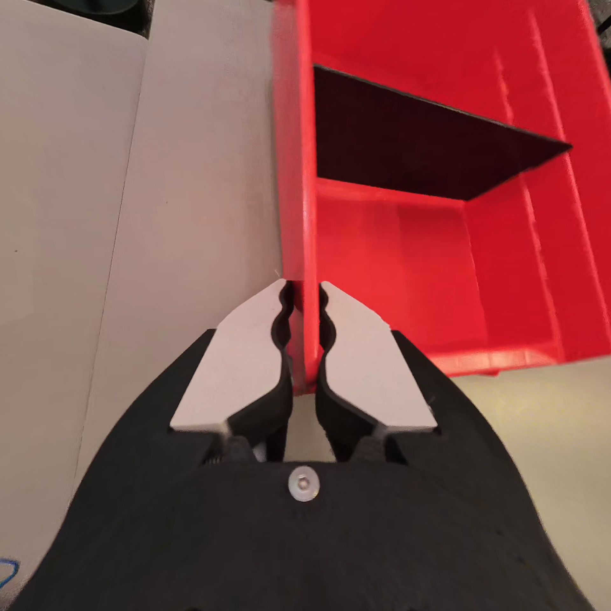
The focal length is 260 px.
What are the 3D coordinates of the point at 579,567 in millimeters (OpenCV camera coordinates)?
(220, 210, 205)

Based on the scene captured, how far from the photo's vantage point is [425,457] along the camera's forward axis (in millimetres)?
56

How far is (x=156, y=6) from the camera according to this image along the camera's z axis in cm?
21.8

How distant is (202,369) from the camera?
0.077 m

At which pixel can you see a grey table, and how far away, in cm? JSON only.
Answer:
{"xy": [165, 198], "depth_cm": 18.2}

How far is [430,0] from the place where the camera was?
191 millimetres

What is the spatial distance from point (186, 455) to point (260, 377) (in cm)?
2.6

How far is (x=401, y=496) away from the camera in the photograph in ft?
0.155

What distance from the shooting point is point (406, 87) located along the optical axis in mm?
244

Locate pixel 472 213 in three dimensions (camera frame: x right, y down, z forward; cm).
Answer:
(15.4, -8.6, 23.8)

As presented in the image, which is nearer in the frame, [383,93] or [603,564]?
[383,93]

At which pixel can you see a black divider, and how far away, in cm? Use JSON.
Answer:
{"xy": [413, 138], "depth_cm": 16.4}

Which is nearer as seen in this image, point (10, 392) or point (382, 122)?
point (382, 122)

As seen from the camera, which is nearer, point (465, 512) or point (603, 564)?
point (465, 512)

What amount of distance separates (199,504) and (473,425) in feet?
0.206

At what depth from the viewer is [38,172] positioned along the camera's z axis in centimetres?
21.0

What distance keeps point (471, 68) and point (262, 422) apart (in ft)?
1.074

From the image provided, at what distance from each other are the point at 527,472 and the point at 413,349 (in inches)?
9.14

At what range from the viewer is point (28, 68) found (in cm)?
22.7

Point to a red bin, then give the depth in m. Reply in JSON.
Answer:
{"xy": [396, 264], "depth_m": 0.214}
